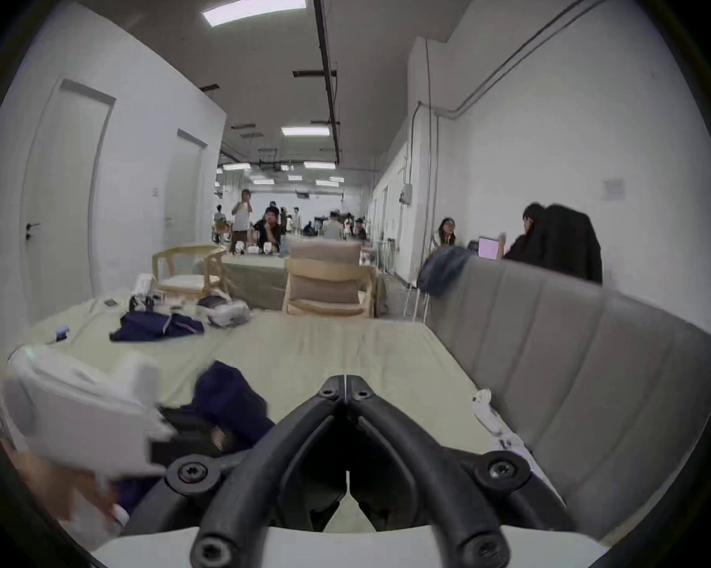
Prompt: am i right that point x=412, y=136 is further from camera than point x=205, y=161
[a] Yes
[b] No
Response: a

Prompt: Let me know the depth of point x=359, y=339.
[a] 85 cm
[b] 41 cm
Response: a

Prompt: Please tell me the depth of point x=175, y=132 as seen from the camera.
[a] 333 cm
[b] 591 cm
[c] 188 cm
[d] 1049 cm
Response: c

